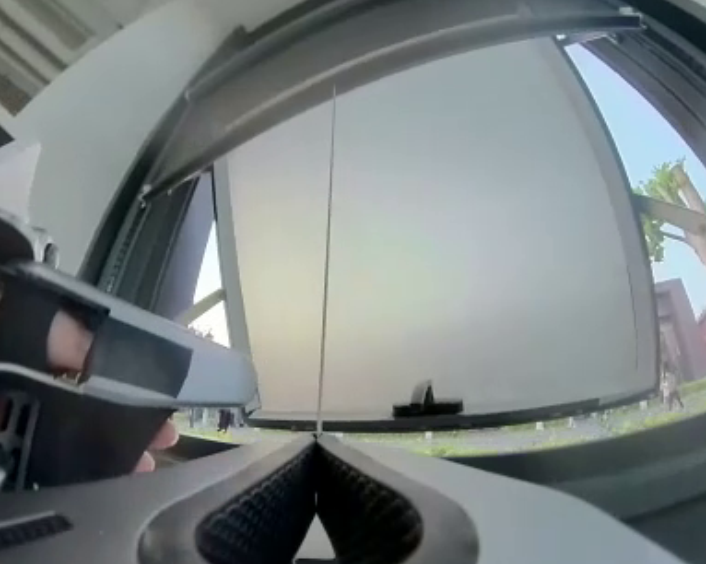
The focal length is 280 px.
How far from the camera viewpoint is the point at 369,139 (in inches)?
20.97

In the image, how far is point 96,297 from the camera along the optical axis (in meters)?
0.063

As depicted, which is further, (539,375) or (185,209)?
(185,209)

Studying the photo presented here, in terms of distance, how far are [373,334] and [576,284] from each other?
34.3cm

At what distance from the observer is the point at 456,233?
46.1cm

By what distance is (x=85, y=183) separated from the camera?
0.359 metres

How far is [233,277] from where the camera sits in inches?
23.22

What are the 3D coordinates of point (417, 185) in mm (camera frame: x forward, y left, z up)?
(492, -118, 174)

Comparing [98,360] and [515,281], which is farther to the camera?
[515,281]

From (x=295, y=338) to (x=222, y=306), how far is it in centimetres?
18.3

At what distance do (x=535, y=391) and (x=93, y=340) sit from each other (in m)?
0.509

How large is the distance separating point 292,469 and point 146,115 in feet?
2.515

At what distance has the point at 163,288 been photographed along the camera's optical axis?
0.442 m

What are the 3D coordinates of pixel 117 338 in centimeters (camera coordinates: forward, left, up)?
(6.6, 7.1, -1.6)

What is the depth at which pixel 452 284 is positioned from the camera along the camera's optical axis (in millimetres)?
454

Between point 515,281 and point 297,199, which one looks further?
point 297,199

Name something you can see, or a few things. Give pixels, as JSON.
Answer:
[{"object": "thin pull cord", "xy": [327, 247]}]

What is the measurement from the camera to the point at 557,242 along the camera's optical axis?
401 mm
